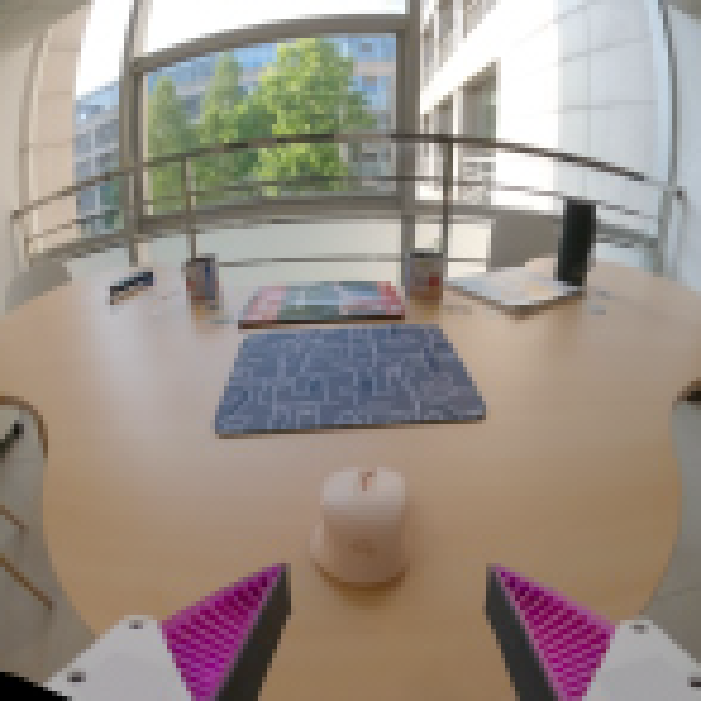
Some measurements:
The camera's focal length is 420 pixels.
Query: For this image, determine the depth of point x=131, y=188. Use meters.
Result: 2.011 meters
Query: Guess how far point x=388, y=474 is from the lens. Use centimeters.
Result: 32.0 centimeters
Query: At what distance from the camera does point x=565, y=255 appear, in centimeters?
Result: 89.5 centimeters
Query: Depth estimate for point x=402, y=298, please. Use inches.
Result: 30.5 inches
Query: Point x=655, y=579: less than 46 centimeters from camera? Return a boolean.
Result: True
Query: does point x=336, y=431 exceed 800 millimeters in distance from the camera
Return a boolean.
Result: False
